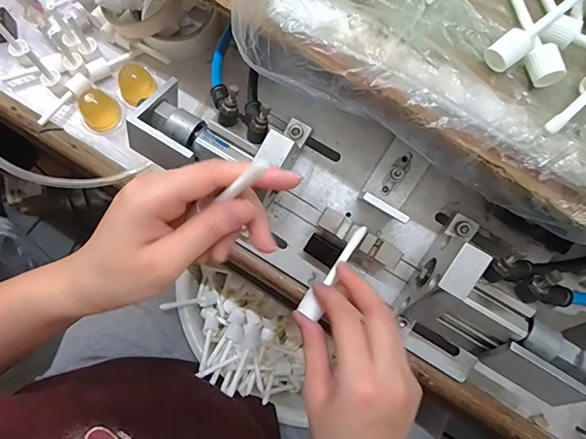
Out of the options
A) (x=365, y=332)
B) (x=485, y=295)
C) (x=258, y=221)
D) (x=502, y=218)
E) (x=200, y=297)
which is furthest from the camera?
(x=200, y=297)

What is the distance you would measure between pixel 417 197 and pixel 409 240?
1.46 inches

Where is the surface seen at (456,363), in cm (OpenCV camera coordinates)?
(13.8, 12.3, 36.6)

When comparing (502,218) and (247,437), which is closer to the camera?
(502,218)

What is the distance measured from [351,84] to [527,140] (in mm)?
108

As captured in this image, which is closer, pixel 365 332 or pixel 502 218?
pixel 365 332

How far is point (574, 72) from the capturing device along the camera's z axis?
28.5 cm

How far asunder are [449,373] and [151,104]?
0.338m

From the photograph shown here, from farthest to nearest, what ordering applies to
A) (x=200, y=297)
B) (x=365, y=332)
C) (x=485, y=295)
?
(x=200, y=297), (x=485, y=295), (x=365, y=332)

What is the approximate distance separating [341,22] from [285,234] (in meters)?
0.181

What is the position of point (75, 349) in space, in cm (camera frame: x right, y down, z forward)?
(-25.9, 15.4, 47.3)

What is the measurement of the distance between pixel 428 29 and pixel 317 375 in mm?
241

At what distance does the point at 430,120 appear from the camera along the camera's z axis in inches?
9.93

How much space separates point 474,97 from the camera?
0.833ft

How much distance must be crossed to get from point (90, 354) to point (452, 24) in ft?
1.571

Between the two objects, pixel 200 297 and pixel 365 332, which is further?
pixel 200 297

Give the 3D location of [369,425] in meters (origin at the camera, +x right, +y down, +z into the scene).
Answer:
(0.044, 0.119, 0.244)

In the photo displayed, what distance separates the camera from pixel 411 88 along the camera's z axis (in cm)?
24.9

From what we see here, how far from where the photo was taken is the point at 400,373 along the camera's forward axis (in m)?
0.255

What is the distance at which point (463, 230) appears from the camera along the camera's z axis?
337mm

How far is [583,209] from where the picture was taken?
25.5 cm

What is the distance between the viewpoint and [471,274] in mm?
289

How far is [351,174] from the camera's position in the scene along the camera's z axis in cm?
36.0
